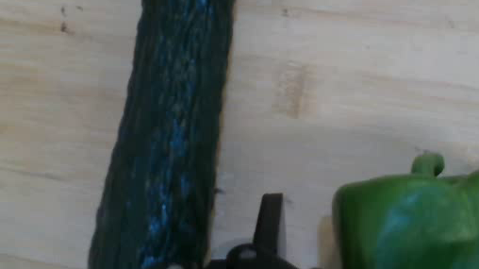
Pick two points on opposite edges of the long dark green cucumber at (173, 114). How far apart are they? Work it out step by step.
Real span ~ 3.3 cm
Endpoints: (126, 105), (220, 123)
Span in pixels = sqrt((220 - 126)**2 + (123 - 105)**2) = 96 px
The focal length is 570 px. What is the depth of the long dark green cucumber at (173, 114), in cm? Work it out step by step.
Depth = focal length * real span / span in pixels = 570 * 3.3 / 96 = 19.6 cm
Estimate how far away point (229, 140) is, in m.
0.22
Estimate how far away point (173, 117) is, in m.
0.19
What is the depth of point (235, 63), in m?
0.23
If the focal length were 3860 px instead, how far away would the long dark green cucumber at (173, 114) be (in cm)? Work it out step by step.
Depth = focal length * real span / span in pixels = 3860 * 3.3 / 96 = 132.7 cm
